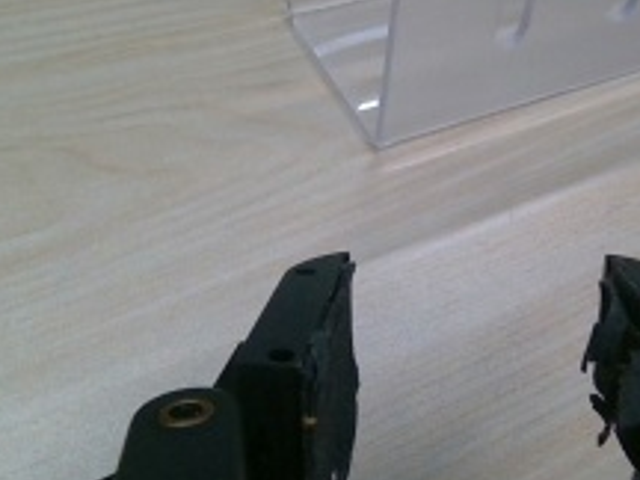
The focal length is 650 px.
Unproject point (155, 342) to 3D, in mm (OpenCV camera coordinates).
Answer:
(-38, 24, 159)

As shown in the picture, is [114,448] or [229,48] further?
[229,48]

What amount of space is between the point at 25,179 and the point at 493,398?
137 millimetres

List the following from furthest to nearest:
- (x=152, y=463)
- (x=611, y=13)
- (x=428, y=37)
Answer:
(x=611, y=13) > (x=428, y=37) > (x=152, y=463)

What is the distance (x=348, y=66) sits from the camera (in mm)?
217

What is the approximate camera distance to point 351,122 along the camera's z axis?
203 millimetres

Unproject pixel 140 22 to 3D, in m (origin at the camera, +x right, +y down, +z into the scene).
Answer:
(-0.058, -0.071, 0.228)

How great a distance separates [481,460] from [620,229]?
0.085 m

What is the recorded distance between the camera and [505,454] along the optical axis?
5.57 inches

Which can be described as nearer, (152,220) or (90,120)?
(152,220)

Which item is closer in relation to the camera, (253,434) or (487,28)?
(253,434)

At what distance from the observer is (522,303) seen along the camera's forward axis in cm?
16.5

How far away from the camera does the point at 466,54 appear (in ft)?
0.586

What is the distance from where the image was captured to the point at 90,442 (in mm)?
145

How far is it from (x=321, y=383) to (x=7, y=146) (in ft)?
0.490

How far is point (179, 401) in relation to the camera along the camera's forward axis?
0.243 feet

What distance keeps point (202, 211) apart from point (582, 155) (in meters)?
0.117

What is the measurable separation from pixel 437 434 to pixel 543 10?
120mm

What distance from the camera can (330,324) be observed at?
8.7 cm

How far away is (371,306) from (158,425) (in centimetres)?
9.9

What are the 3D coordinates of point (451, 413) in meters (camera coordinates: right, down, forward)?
(0.031, 0.041, 0.148)

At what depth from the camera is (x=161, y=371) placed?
0.507 feet

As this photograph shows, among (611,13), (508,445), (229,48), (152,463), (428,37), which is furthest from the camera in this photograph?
(229,48)
